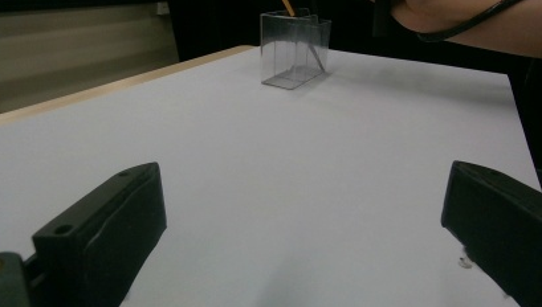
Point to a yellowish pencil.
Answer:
(286, 1)

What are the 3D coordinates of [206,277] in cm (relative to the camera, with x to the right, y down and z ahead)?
(-3.8, 7.4, 17.0)

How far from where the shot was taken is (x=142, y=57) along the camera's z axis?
5.484 feet

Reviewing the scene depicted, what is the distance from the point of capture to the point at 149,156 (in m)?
0.28

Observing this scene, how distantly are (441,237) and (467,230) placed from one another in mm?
140

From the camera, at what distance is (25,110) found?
1.326ft

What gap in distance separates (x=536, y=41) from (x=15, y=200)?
57.3 cm

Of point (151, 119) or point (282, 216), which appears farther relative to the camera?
point (151, 119)

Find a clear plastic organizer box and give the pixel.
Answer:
[294,50]

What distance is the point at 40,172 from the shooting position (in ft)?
0.83

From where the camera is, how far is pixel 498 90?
1.493ft

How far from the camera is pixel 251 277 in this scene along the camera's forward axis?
0.563 ft

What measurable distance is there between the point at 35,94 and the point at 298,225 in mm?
1550

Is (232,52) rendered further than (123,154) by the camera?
Yes

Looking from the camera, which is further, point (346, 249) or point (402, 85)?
point (402, 85)

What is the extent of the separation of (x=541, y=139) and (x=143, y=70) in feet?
5.97

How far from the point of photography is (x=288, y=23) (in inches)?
15.41

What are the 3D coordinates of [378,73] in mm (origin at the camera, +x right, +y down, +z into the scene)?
(195, -146, 519)

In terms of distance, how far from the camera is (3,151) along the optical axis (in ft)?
0.91
